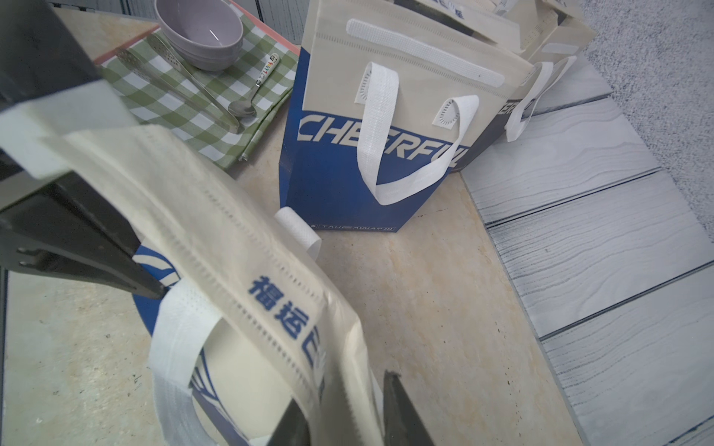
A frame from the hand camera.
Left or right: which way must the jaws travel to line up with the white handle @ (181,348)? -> Left
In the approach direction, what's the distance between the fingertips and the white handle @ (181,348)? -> 0.020 metres
